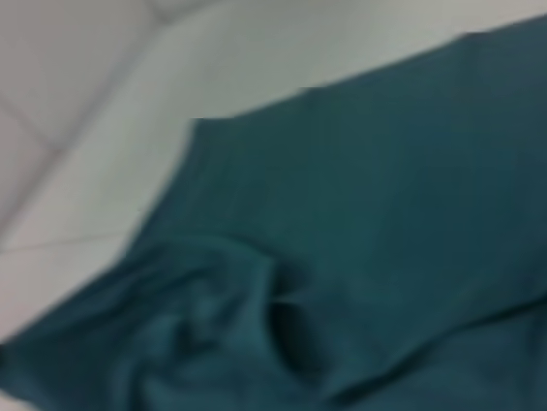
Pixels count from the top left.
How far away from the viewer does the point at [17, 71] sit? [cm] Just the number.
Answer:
103.6
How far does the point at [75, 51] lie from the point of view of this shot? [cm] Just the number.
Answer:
111.3
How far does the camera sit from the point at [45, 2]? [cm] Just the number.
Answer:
106.3
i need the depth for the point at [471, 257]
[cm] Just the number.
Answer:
39.3
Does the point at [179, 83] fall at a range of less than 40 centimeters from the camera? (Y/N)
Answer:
N
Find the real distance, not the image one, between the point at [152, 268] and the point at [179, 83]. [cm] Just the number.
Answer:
44.1
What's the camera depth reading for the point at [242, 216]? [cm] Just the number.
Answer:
59.0
